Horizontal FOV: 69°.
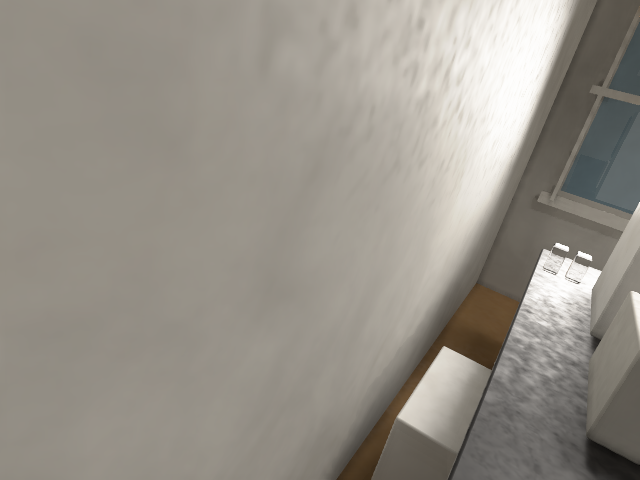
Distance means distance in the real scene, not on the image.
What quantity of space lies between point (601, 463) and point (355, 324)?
2.571 feet

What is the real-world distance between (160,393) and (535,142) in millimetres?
3960

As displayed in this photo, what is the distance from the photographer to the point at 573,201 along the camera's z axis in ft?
12.545

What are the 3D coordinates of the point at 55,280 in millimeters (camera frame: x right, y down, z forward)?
(-230, 35, 403)

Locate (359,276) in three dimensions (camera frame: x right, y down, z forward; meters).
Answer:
(0.099, 0.091, 1.158)

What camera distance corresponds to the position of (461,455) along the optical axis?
119.2 centimetres

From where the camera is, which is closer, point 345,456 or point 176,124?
point 176,124

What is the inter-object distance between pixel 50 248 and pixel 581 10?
3453mm

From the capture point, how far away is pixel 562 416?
1440 millimetres

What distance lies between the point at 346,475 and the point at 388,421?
0.463 metres

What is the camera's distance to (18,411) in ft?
1.397

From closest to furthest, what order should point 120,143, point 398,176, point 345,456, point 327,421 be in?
1. point 120,143
2. point 398,176
3. point 327,421
4. point 345,456

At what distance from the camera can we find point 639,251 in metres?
1.832

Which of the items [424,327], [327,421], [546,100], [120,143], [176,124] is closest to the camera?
[120,143]

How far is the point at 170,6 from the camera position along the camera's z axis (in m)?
0.392

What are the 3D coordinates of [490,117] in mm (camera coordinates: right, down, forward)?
(655, -470, 1779)

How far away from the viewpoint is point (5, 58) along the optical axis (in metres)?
0.303

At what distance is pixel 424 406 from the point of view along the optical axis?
6.058 ft

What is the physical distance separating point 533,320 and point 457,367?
40.2 centimetres

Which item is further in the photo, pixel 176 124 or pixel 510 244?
pixel 510 244

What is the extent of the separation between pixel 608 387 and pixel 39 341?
1.501 meters

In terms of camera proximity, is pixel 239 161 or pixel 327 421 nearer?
pixel 239 161

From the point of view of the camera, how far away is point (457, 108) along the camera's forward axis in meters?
1.314
